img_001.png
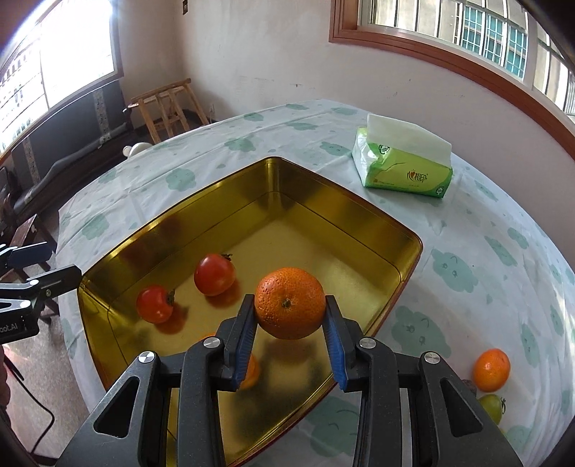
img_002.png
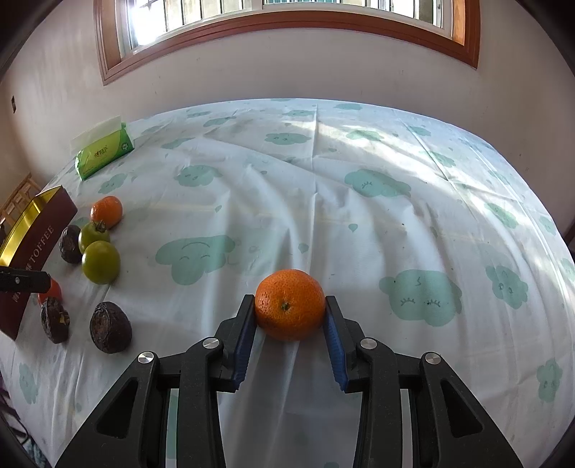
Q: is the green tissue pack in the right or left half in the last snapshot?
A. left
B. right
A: A.
